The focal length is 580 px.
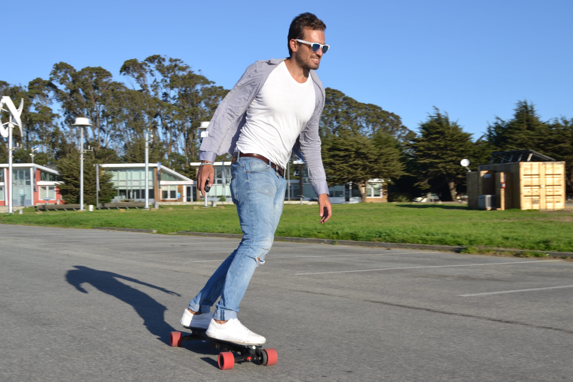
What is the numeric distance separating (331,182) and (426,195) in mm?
10774

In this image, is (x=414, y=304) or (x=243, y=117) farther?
(x=414, y=304)

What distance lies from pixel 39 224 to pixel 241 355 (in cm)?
2759

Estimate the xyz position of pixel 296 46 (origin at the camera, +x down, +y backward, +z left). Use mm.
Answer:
(-868, -3467, -63)

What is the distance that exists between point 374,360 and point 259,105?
5.60 ft

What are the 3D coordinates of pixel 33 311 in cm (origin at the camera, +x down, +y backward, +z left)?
(108, -518, 227)

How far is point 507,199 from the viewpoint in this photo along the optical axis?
29.8 m

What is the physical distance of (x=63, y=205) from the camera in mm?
47219

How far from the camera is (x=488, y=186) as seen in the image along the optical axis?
31.1 m

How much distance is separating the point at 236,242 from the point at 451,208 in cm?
2321

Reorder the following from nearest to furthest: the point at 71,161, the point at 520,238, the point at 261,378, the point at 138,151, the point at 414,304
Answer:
the point at 261,378
the point at 414,304
the point at 520,238
the point at 71,161
the point at 138,151

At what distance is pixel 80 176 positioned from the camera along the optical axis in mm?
52844

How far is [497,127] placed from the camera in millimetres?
60969

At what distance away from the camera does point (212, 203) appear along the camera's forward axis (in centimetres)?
4988

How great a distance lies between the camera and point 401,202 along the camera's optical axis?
58875 mm

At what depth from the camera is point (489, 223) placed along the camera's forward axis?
20203 mm

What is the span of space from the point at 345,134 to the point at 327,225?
41.3 meters

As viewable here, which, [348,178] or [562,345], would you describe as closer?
[562,345]

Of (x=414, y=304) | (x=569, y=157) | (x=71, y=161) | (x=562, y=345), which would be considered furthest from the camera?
(x=71, y=161)

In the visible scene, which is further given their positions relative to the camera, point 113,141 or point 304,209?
point 113,141

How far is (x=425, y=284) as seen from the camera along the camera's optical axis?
699 centimetres

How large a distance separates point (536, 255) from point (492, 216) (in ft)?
50.2

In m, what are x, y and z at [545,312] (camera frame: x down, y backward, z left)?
(1.08, -5.11, -2.29)
